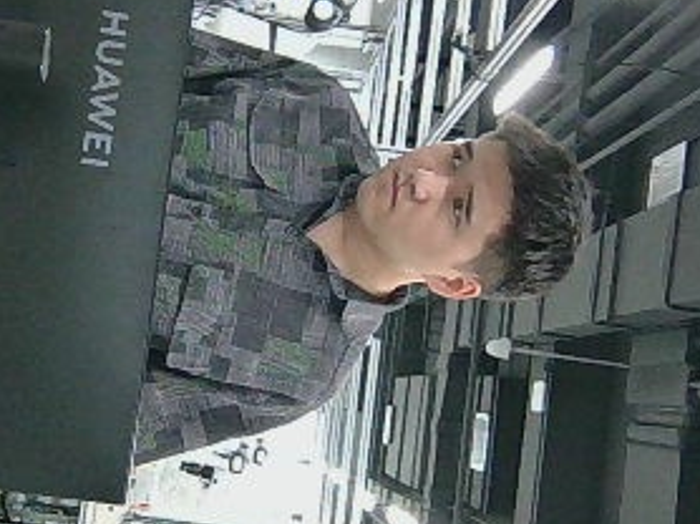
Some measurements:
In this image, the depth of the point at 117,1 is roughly 80 centimetres.
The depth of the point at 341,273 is 128 centimetres.
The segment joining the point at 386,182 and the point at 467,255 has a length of 11 centimetres.
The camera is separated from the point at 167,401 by 124 centimetres.
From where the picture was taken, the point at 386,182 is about 119 centimetres away.
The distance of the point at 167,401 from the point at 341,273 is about 23 centimetres.
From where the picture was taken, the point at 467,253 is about 116 centimetres away.
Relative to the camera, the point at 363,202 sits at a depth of 122 centimetres.
